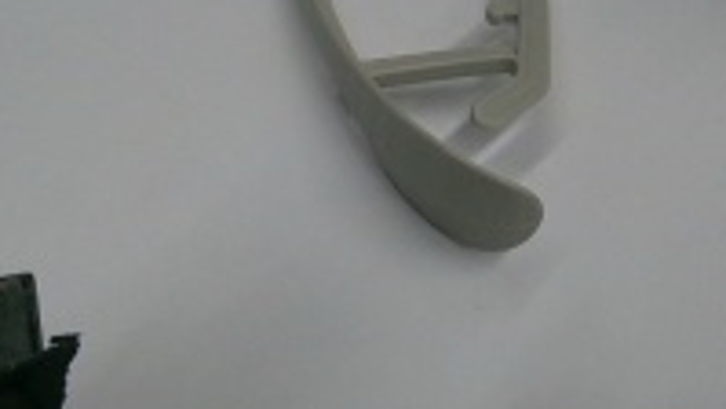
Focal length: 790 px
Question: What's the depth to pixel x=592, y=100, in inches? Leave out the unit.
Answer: 10.2

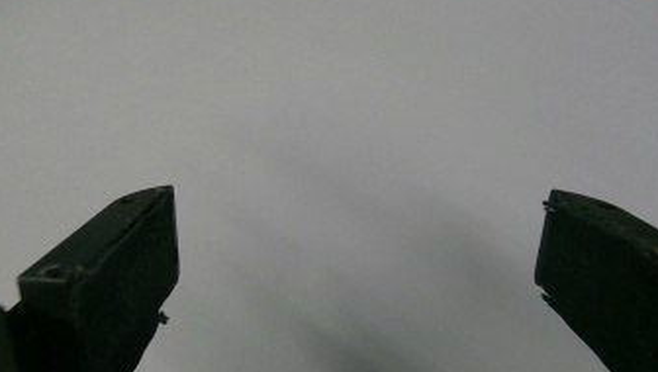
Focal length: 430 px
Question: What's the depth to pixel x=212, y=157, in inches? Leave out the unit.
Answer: 7.4

